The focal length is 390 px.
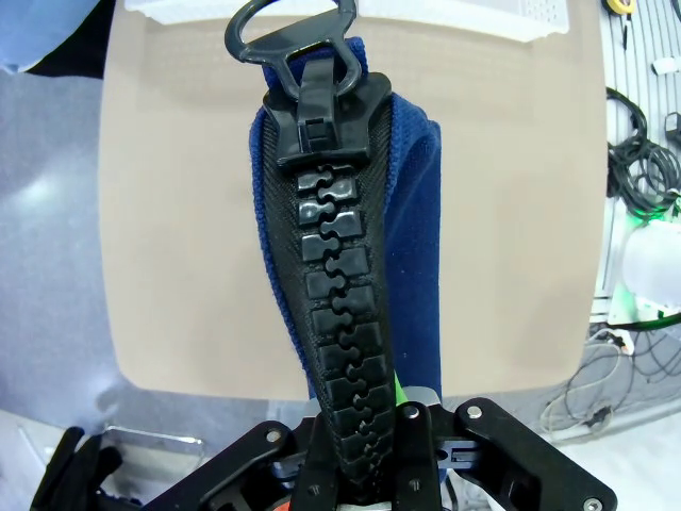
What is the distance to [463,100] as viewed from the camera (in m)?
0.369

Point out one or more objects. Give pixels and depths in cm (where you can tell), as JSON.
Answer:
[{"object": "pouch", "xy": [343, 279], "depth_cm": 7.9}, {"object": "basket", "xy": [469, 12]}]

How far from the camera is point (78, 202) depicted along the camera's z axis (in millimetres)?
1230

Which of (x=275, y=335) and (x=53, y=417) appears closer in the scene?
(x=275, y=335)

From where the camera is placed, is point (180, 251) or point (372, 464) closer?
point (372, 464)

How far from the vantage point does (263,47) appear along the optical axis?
0.094 metres

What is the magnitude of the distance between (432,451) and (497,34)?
16.69 inches

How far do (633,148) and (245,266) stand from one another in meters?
0.638

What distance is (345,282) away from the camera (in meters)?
0.079

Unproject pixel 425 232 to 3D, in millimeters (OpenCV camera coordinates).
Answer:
(28, -10, 131)

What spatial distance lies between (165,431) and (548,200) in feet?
5.464

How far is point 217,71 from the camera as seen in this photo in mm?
348

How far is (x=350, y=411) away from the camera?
8.2 cm

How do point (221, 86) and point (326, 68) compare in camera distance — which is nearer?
point (326, 68)

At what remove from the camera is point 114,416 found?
4.685 feet

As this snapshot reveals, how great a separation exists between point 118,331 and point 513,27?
550mm

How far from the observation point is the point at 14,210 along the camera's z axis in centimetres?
121.4

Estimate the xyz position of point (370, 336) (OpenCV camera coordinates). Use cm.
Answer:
(0.6, 1.6, 8.1)
